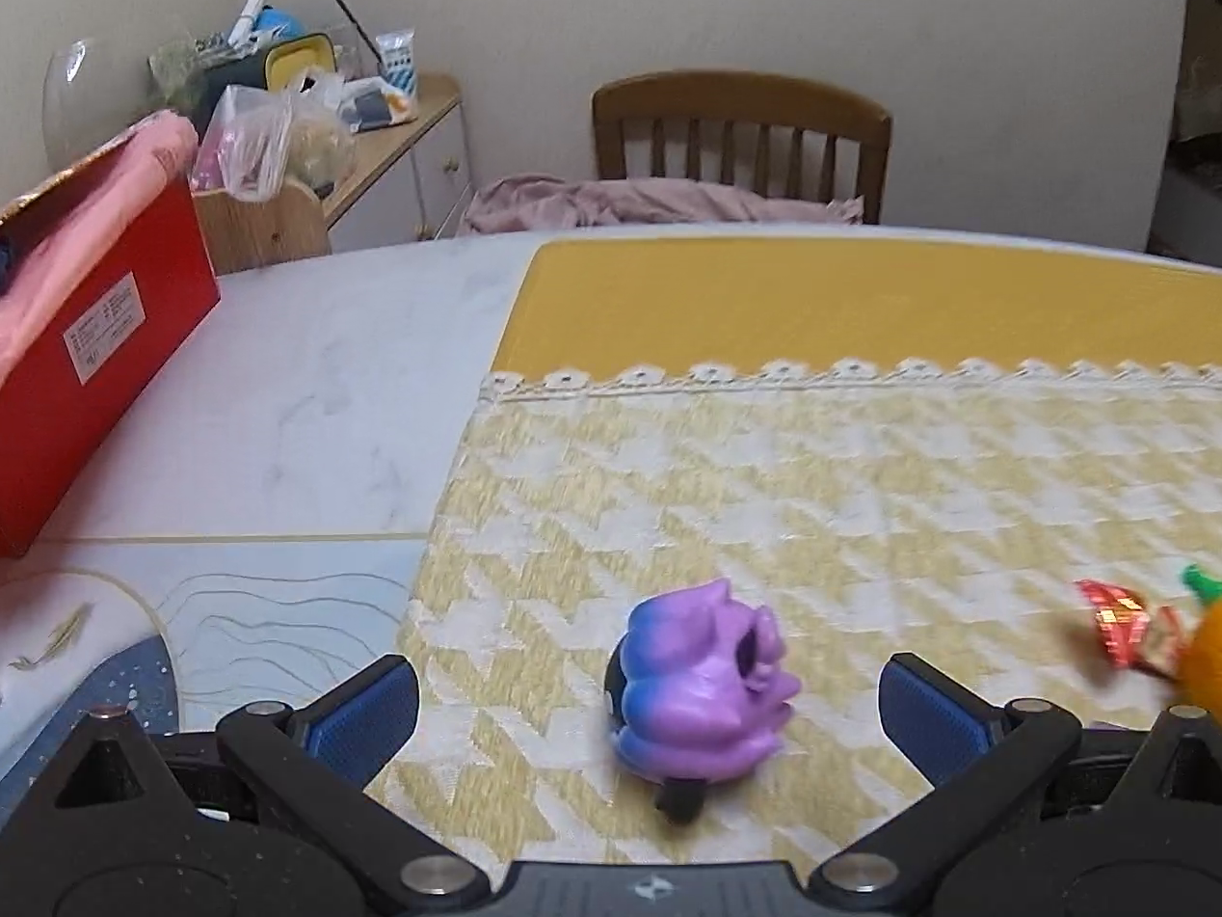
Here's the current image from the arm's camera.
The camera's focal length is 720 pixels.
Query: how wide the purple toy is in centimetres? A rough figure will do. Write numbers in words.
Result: Five centimetres
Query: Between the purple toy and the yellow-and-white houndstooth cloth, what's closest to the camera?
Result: The purple toy
